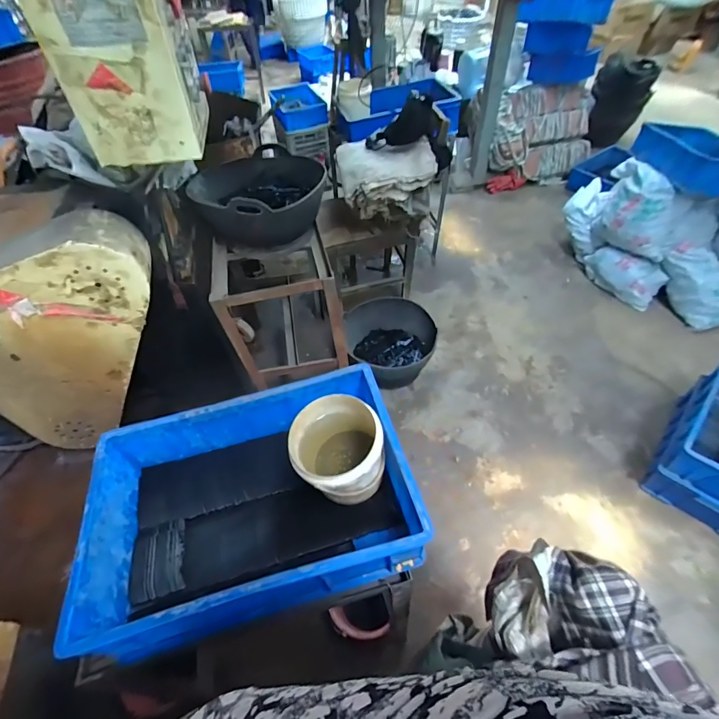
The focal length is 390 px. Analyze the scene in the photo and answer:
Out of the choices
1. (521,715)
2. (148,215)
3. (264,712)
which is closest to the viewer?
(521,715)

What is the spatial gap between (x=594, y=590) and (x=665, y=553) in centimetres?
124.0

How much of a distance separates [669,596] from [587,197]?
6.387 feet

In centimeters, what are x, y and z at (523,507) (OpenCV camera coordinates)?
(61.7, 55.8, 146.7)

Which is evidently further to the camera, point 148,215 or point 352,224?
point 352,224

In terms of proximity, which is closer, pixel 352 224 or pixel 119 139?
pixel 119 139

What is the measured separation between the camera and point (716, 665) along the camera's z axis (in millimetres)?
1169

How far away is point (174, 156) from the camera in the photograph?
79.5 centimetres

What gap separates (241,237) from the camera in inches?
50.73

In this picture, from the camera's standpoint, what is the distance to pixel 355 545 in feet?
2.262

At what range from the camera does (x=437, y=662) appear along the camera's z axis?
0.507m

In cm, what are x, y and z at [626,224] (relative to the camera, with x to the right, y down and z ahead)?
(134.4, -67.9, 195.7)

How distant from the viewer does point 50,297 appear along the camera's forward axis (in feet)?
3.049

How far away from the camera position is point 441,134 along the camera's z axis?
142.9cm

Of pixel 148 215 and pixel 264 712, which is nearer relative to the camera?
pixel 264 712

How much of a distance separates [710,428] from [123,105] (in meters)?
2.014

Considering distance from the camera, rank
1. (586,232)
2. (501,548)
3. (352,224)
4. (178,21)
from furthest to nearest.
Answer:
(586,232) > (352,224) > (501,548) > (178,21)

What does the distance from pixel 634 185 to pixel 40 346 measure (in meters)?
2.515

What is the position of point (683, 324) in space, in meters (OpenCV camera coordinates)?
(1.646, -0.177, 1.978)

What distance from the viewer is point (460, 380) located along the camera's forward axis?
5.595ft

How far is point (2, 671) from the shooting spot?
0.681 meters

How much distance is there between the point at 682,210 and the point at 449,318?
3.959 feet

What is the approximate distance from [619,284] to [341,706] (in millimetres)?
2355
